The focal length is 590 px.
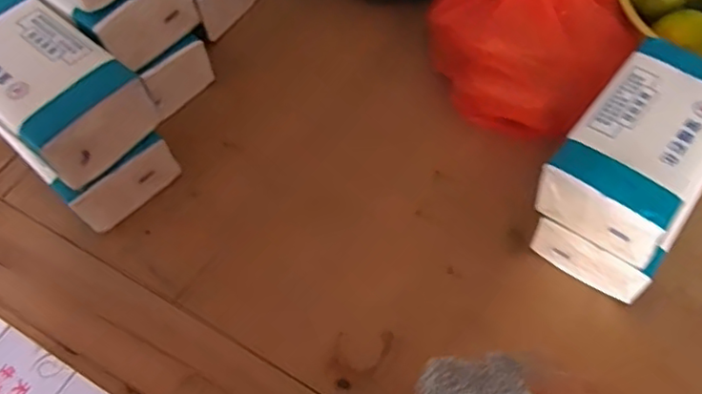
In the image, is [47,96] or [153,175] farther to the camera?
[153,175]

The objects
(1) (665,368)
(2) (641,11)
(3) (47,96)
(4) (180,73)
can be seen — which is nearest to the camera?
(1) (665,368)

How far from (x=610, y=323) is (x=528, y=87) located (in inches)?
8.39

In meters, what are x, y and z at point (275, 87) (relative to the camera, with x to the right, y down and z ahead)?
(-0.073, -0.108, 0.617)

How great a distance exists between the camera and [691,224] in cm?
48.4

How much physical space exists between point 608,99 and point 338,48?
29.7 centimetres

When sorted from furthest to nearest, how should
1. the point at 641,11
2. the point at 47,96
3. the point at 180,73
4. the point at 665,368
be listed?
the point at 180,73, the point at 641,11, the point at 47,96, the point at 665,368

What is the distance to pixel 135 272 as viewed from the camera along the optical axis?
50.3 cm

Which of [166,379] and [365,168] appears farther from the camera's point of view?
[365,168]

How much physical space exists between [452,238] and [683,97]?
0.204 meters

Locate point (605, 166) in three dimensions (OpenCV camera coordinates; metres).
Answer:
(0.174, -0.021, 0.395)

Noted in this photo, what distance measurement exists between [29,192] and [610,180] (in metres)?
0.489

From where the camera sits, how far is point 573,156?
403mm

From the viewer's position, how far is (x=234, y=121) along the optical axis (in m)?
0.596

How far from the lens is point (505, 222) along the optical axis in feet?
1.642

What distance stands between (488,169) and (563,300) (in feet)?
0.454

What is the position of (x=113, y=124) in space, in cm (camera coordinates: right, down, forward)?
(-17.7, -5.3, 47.3)

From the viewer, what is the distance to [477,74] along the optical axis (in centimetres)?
51.4

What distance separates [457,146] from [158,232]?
0.907 ft

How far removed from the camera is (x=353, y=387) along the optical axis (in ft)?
1.433

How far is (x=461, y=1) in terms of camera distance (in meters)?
0.534

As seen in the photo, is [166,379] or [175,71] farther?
[175,71]

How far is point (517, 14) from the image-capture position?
0.496 m
